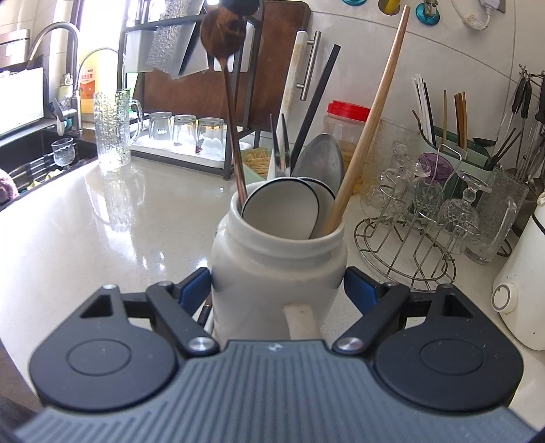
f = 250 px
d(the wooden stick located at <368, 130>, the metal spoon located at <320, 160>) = 3.1 cm
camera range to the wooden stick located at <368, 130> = 11.5 cm
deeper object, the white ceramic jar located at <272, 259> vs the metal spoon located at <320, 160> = the metal spoon
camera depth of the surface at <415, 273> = 27.1 cm
